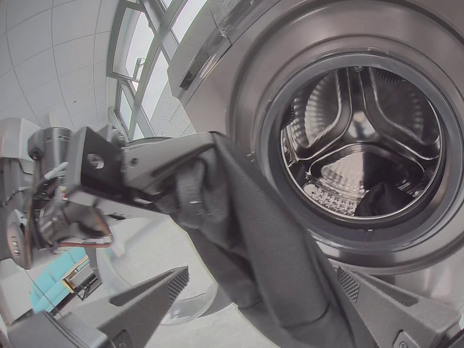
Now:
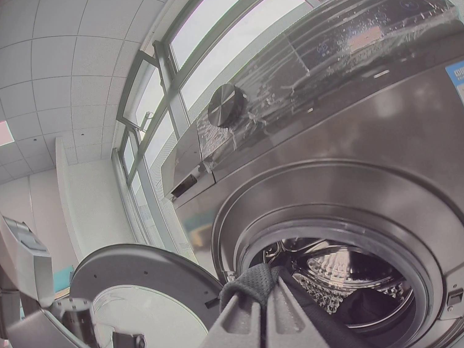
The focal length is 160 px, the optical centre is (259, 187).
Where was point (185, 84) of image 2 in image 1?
[176, 21]
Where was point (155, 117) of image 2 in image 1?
[148, 61]
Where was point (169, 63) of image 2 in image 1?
[155, 4]
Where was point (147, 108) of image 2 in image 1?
[138, 54]
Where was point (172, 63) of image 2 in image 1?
[158, 3]
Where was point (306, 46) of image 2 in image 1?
out of view
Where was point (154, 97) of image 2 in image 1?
[143, 42]
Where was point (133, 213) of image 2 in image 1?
hidden
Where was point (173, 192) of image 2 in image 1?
[181, 84]
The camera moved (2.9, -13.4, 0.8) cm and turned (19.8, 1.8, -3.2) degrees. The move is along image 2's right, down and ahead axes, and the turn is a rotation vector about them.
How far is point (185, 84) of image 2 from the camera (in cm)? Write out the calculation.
In image 1: (176, 21)
Lens distortion: too large to triangulate
Estimated depth ≈ 139.9 cm
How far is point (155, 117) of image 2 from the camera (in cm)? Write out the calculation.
In image 1: (148, 61)
Lens distortion: too large to triangulate
Estimated depth ≈ 174.3 cm
